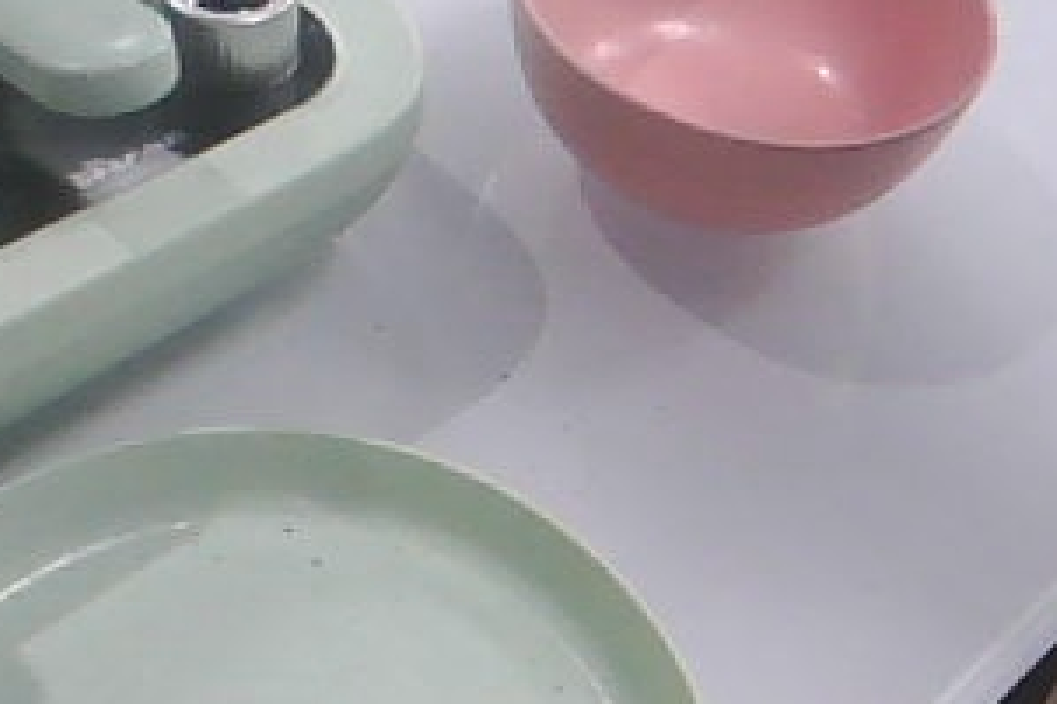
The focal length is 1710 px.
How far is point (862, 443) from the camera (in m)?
0.455
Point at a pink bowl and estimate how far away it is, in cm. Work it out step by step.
Location: (750, 36)
Edge pixels: (516, 35), (995, 35)
Size in the image = 995 - 516 = 479 px
Actual size ~ 13.9 cm
Distance from the camera = focal length * actual size / size in the image = 1710 * 13.9 / 479 = 49.6 cm
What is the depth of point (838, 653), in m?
0.412
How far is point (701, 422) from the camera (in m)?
0.451
